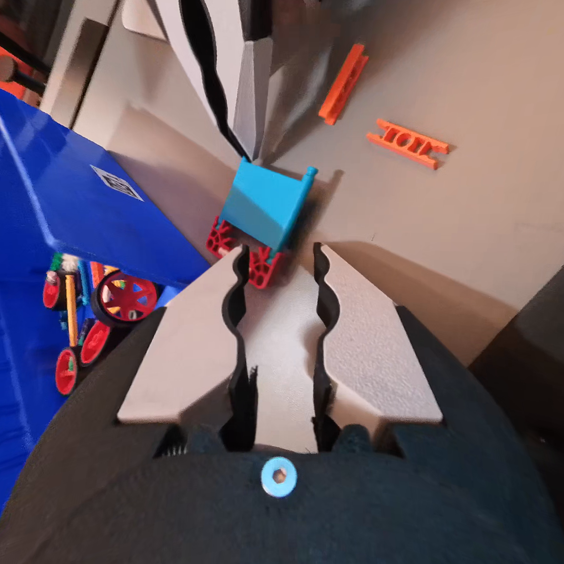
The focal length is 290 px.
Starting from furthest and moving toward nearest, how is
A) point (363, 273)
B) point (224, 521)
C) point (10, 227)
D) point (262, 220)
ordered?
point (10, 227) → point (262, 220) → point (363, 273) → point (224, 521)

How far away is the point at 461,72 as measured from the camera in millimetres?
126

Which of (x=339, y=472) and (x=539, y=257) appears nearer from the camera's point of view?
(x=339, y=472)

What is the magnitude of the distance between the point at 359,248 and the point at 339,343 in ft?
0.254

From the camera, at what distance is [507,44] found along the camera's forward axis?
0.118 metres

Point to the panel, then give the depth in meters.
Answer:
(265, 205), 0.163 meters

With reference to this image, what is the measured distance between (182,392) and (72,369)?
25.6 cm

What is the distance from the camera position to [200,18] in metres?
0.135

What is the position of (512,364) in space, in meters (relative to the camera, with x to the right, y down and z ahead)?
(0.078, 0.028, 0.098)

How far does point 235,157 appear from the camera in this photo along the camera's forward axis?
0.661 feet

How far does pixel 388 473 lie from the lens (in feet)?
0.165

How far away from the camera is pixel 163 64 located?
0.268m

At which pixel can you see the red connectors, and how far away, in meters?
(223, 239), 0.182 meters

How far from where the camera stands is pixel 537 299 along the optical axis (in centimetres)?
10.2

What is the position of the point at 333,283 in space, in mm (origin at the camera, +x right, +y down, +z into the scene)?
(19, 0, 103)

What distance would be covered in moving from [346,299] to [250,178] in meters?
0.109

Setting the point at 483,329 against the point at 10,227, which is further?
the point at 10,227

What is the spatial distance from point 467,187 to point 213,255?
15.3cm

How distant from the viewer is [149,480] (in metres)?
0.049
